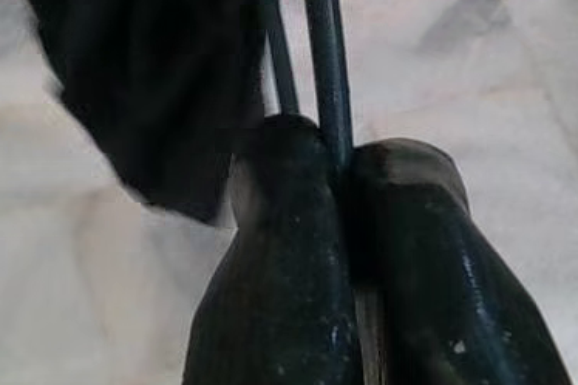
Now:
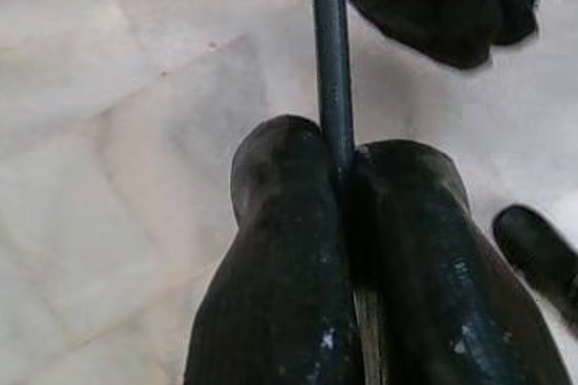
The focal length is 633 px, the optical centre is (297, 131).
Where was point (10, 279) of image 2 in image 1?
out of view
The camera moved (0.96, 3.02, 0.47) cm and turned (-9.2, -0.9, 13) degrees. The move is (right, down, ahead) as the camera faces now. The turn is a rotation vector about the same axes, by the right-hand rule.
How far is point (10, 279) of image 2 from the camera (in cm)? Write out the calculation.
Same point in image 1: out of view, so can't triangulate
Depth ≈ 76.9 cm
